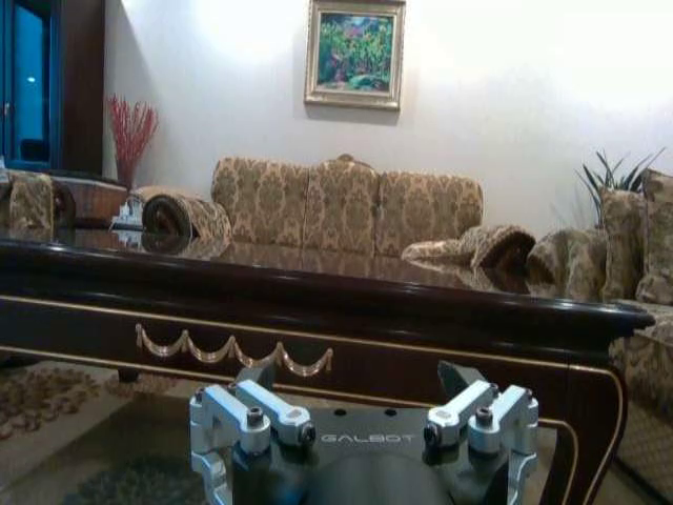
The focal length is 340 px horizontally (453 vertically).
### Looking at this photo, what's the depth of pixel (x=514, y=334)? Reply in plain English.
Looks like 2.4 ft.

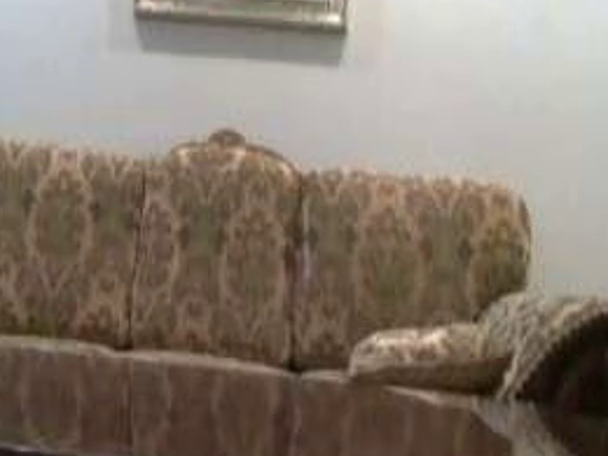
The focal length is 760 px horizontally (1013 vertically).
### Looking at this photo, what's the depth of pixel (x=132, y=92)? Reply in plain English.
Looks like 9.7 ft.

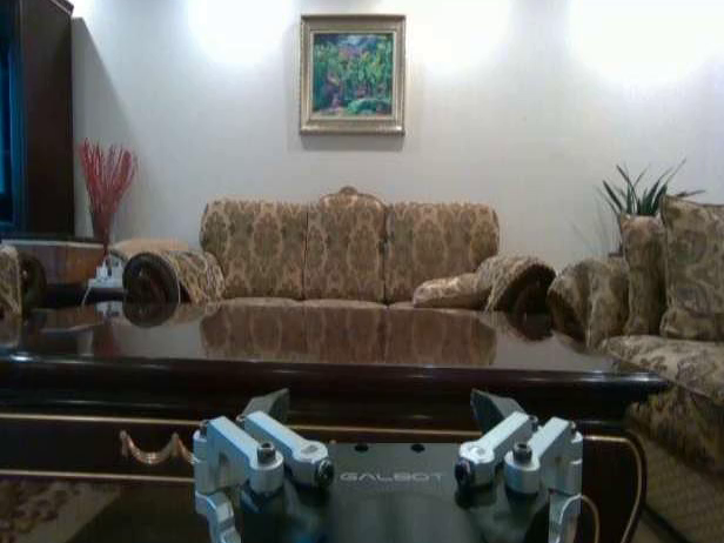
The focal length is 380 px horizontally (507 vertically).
### Looking at this photo, what's the depth of pixel (x=148, y=218)? Reply in plain English.
Looks like 9.8 ft.

